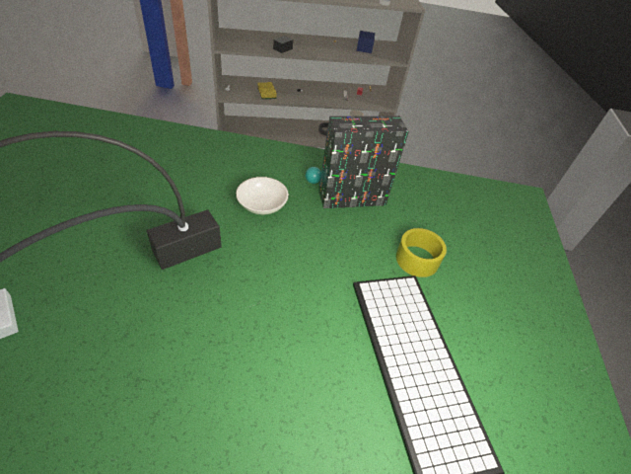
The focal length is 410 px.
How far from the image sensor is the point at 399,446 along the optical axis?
0.61 m

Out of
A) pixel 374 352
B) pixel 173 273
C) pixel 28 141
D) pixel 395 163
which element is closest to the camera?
pixel 374 352

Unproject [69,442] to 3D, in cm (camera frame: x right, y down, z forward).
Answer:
(-34.1, 28.5, 57.3)

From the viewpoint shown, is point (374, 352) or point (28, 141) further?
point (28, 141)

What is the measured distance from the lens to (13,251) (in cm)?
61.4

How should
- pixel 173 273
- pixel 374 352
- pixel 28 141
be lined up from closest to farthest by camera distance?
1. pixel 374 352
2. pixel 173 273
3. pixel 28 141

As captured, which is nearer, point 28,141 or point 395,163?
point 395,163

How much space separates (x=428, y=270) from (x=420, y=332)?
0.14 meters

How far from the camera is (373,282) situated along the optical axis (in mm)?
795

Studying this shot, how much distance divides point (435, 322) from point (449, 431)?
0.19 metres

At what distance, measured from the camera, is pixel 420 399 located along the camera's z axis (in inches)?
25.56

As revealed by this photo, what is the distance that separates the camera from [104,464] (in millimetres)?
560

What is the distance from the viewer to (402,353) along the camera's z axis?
0.70 metres

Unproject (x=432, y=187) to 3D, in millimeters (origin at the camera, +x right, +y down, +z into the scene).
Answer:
(295, -126, 1042)

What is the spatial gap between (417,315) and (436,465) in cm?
24.7

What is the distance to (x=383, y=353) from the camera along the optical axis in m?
0.70

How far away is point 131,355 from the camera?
26.20 inches

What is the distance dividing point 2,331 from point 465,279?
828 mm

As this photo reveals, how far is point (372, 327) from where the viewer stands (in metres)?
0.73

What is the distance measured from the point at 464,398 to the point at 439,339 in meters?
0.10

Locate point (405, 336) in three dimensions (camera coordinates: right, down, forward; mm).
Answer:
(158, 173, 723)

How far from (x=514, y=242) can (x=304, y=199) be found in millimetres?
487
